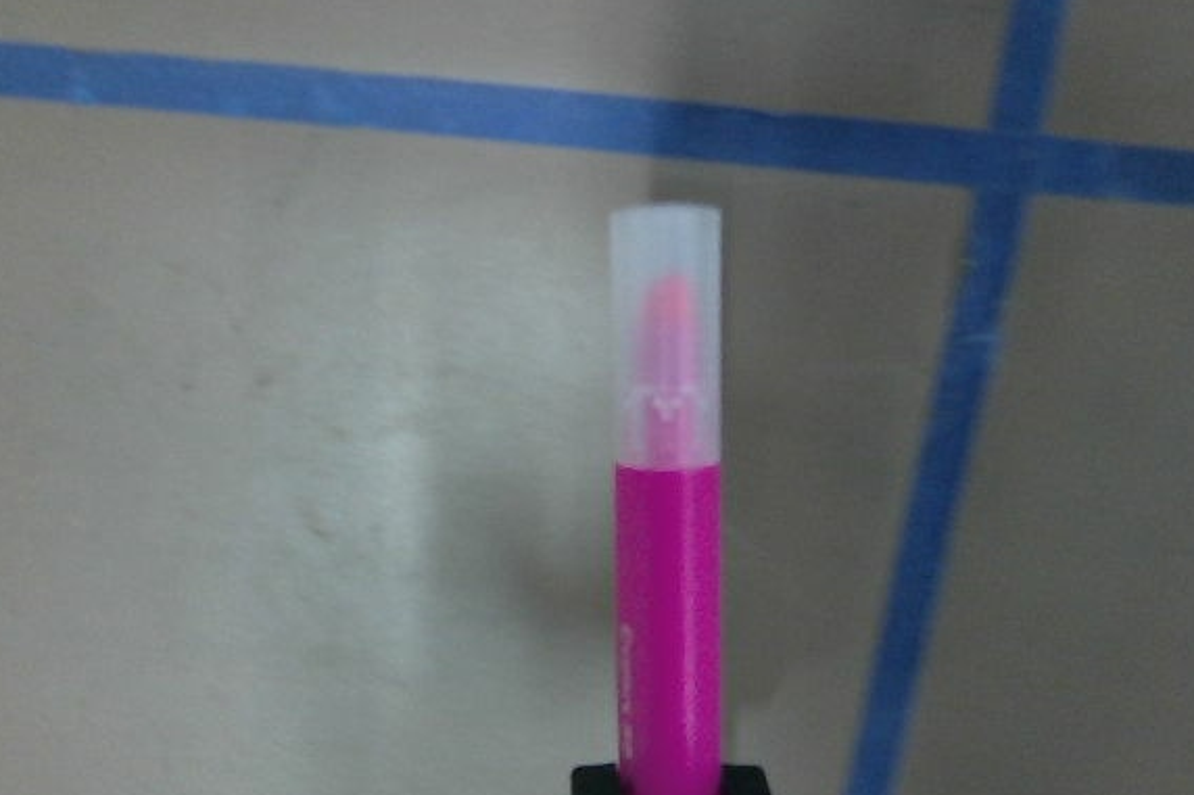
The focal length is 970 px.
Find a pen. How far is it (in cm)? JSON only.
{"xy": [662, 245], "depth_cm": 15.1}
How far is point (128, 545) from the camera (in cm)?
20.4
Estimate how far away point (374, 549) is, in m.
0.203
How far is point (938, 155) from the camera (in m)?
0.179
